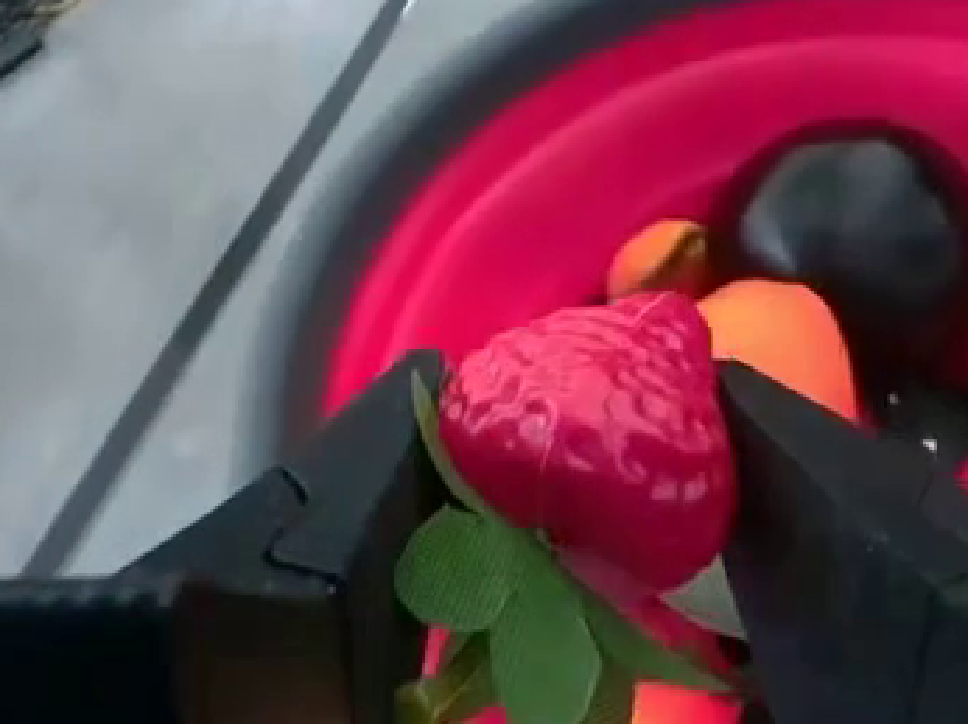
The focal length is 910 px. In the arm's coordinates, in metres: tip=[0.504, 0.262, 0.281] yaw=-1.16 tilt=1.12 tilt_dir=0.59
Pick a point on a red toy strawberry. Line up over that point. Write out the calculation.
Red toy strawberry: at (594, 426)
Going straight down, the gripper lands at: (575, 392)
Error right in the image ≈ 0.006 m
Error up in the image ≈ -0.017 m
Image right, in the arm's axes = (cos(yaw), sin(yaw)) = (cos(-1.16), sin(-1.16)) = (0.399, -0.917)
Image up, in the arm's axes = (-sin(yaw), cos(yaw)) = (0.917, 0.399)
Move = error right · image right + error up · image up = 0.006 · (0.399, -0.917) + (-0.017) · (0.917, 0.399) = (-0.013, -0.012) m
New position = tip + move = (0.504, 0.262) + (-0.013, -0.012) = (0.491, 0.250) m
Distance to move = √((-0.013)² + (-0.012)²) = 0.018 m
Lined up before the move (within 0.02 m)? 0.018 < 0.02, so yes
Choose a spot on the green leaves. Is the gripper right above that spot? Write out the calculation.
Green leaves: at (499, 591)
Going straight down, the gripper lands at: (575, 392)
Error right in the image ≈ -0.006 m
Error up in the image ≈ -0.028 m
Image right, in the arm's axes = (cos(yaw), sin(yaw)) = (cos(-1.16), sin(-1.16)) = (0.399, -0.917)
Image up, in the arm's axes = (-sin(yaw), cos(yaw)) = (0.917, 0.399)
Move = error right · image right + error up · image up = -0.006 · (0.399, -0.917) + (-0.028) · (0.917, 0.399) = (-0.028, -0.006) m
New position = tip + move = (0.504, 0.262) + (-0.028, -0.006) = (0.476, 0.256) m
Distance to move = √((-0.028)² + (-0.006)²) = 0.029 m
Lined up (within 0.02 m)? 0.029 ≥ 0.02, so no
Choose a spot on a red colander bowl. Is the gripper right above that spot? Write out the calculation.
Red colander bowl: at (432, 199)
Going straight down, the gripper lands at: (575, 392)
Error right in the image ≈ -0.039 m
Error up in the image ≈ 0.080 m
Image right, in the arm's axes = (cos(yaw), sin(yaw)) = (cos(-1.16), sin(-1.16)) = (0.399, -0.917)
Image up, in the arm's axes = (-sin(yaw), cos(yaw)) = (0.917, 0.399)
Move = error right · image right + error up · image up = -0.039 · (0.399, -0.917) + 0.080 · (0.917, 0.399) = (0.058, 0.068) m
New position = tip + move = (0.504, 0.262) + (0.058, 0.068) = (0.562, 0.330) m
Distance to move = √(0.058² + 0.068²) = 0.089 m
Lined up (within 0.02 m)? 0.089 ≥ 0.02, so no
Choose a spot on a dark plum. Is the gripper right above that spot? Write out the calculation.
Dark plum: at (863, 227)
Going straight down, the gripper lands at: (575, 392)
Error right in the image ≈ 0.045 m
Error up in the image ≈ 0.057 m
Image right, in the arm's axes = (cos(yaw), sin(yaw)) = (cos(-1.16), sin(-1.16)) = (0.399, -0.917)
Image up, in the arm's axes = (-sin(yaw), cos(yaw)) = (0.917, 0.399)
Move = error right · image right + error up · image up = 0.045 · (0.399, -0.917) + 0.057 · (0.917, 0.399) = (0.070, -0.019) m
New position = tip + move = (0.504, 0.262) + (0.070, -0.019) = (0.574, 0.243) m
Distance to move = √(0.070² + (-0.019)²) = 0.073 m
Lined up (within 0.02 m)? 0.073 ≥ 0.02, so no
